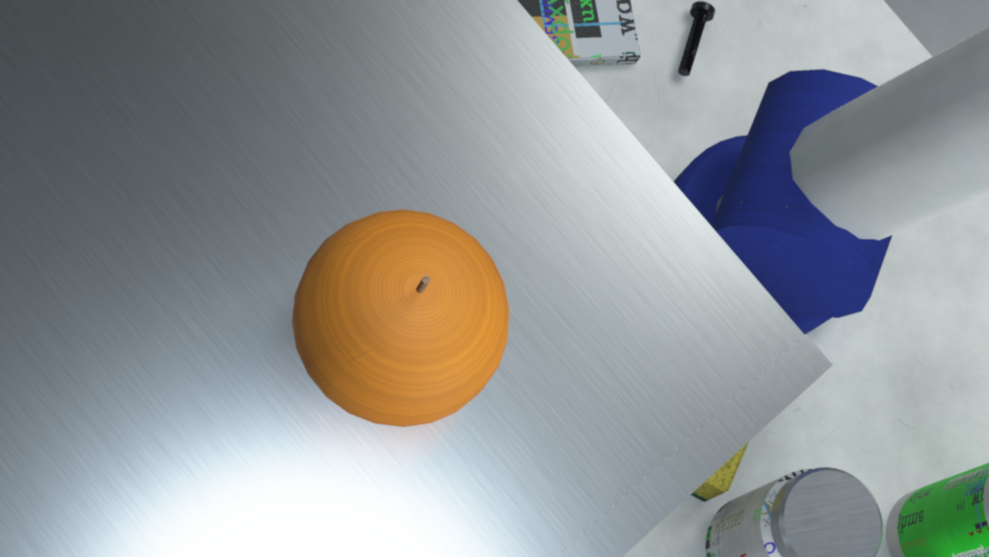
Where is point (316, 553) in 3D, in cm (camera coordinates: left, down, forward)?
(5.9, 9.1, 53.3)

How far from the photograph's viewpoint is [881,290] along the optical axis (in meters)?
0.985

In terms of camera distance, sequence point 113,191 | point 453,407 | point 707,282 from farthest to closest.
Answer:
point 707,282, point 113,191, point 453,407

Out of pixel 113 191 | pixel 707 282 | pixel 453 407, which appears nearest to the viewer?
pixel 453 407

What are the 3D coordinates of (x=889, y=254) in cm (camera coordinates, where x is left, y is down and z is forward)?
(-24.3, -1.5, 99.4)

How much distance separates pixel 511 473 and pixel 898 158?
303 millimetres

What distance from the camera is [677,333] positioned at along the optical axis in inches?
23.09

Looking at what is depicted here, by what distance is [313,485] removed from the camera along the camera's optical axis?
54.0cm

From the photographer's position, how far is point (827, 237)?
82.6cm

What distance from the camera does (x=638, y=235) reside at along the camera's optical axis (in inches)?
23.41

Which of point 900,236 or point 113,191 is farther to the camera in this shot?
point 900,236

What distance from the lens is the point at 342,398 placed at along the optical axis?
51.2 centimetres

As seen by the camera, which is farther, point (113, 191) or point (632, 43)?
point (632, 43)

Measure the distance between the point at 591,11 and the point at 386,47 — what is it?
410 millimetres

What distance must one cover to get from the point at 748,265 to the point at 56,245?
43.8cm

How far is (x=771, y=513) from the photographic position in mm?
824

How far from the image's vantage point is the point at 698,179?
93.8 centimetres

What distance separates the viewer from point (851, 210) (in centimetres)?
81.2

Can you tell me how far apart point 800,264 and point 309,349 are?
405 millimetres

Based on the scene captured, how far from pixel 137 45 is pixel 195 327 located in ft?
0.345

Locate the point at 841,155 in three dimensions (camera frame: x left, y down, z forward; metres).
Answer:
(-0.172, -0.061, 0.800)

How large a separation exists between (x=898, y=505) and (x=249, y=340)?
1.684ft

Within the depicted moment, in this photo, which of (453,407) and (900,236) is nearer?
(453,407)
